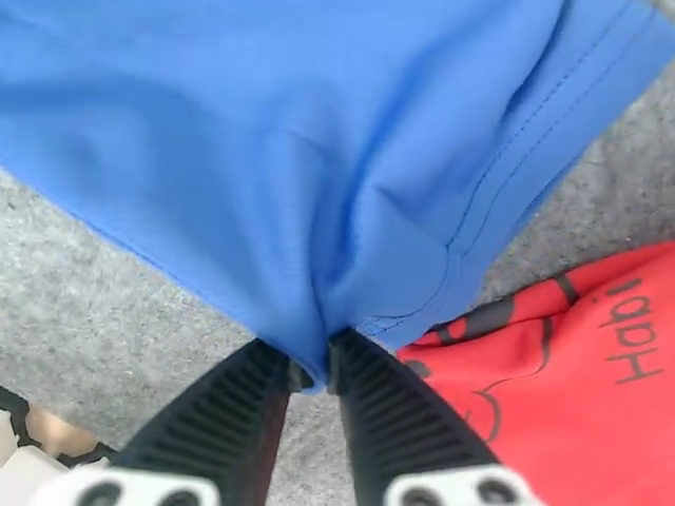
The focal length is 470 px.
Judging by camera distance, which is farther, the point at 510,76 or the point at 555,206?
the point at 555,206

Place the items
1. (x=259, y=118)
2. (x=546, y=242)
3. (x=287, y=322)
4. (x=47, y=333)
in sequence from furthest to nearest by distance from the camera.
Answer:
(x=47, y=333) > (x=546, y=242) > (x=259, y=118) > (x=287, y=322)

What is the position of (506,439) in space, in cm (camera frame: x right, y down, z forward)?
(6.5, 7.6, 19.5)

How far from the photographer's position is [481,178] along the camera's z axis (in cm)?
15.4

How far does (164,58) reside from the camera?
0.492 feet

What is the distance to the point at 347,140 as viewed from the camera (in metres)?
0.153

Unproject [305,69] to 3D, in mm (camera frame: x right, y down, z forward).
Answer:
(-13, -57, 148)

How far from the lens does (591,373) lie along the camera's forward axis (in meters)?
0.182

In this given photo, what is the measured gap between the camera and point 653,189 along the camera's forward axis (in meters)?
0.166

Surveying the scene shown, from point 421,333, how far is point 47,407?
0.558 ft

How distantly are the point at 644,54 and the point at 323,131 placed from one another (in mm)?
98

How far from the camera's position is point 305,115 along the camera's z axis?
0.151 m

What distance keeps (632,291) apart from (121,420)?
215 millimetres

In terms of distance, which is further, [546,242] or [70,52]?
[546,242]

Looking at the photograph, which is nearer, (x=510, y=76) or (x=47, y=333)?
(x=510, y=76)

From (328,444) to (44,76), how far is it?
183 mm

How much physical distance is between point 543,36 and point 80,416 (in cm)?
23.6

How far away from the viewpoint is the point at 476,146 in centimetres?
14.8

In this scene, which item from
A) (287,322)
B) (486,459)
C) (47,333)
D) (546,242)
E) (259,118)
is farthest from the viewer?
(47,333)

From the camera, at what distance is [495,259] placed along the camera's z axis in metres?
0.177

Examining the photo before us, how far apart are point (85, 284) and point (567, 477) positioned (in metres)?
0.210

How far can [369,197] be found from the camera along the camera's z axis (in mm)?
150

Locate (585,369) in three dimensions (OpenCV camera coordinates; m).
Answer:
(0.090, 0.044, 0.180)
